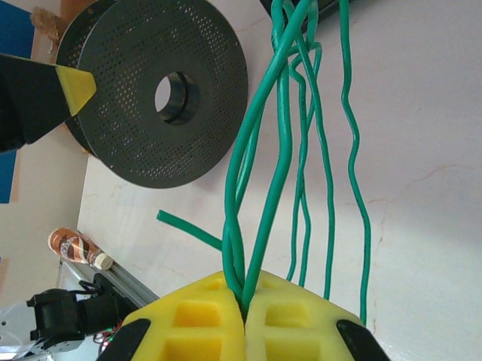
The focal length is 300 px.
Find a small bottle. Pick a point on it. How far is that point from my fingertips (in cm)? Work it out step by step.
Where the fingertips would meet: at (243, 286), depth ≈ 9.4 cm
Small bottle: at (68, 244), depth ≈ 61.8 cm
Ahead = object depth − fingertip depth = 61.8 − 9.4 = 52.4 cm
Right of the fingertips ≈ -36.2 cm
Down from the fingertips ≈ 10.0 cm
Total distance = √(ahead² + right² + down²) = √(52.4² + (-36.2)² + 10.0²) = 64.5 cm
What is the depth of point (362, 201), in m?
0.27
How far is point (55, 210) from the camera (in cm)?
72.4
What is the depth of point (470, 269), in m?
0.22
